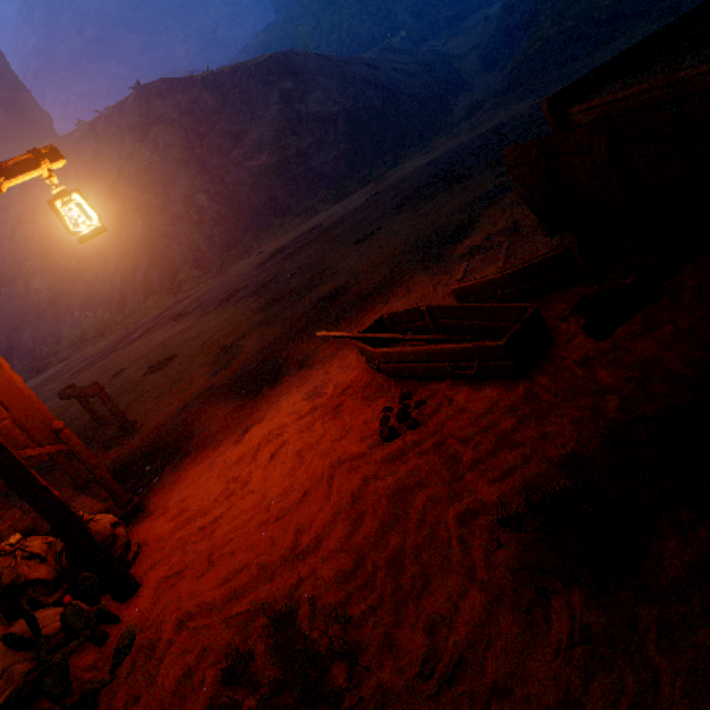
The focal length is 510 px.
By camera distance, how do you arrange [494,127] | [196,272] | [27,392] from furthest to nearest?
[196,272] > [494,127] > [27,392]

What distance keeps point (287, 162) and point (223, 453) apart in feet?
90.3

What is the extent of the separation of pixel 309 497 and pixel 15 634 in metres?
1.91

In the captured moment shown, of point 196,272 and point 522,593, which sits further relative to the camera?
point 196,272

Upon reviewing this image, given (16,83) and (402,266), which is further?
(16,83)

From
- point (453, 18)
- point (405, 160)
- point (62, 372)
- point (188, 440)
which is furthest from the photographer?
point (453, 18)

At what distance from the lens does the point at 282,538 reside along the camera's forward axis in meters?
3.59

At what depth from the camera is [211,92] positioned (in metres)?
34.1

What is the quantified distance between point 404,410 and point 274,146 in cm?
2966

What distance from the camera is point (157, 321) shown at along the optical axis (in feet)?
62.8

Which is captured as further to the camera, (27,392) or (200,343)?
(200,343)

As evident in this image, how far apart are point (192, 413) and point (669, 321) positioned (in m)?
5.92

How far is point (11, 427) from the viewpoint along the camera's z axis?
4.77 meters

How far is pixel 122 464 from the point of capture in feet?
22.7

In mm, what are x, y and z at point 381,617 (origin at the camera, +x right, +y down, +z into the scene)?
(142, 1271, 2594)

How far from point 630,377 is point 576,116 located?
1.63 m

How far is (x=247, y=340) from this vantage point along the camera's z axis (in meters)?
9.13

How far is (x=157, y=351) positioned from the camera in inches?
523

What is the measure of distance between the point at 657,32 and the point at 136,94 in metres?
42.0

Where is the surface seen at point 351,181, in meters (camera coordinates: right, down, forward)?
(-0.12, -9.81, 27.63)

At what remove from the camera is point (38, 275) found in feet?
118

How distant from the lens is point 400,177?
63.0 ft

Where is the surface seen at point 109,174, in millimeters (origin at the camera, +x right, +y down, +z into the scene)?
(-17005, -12721, 35437)
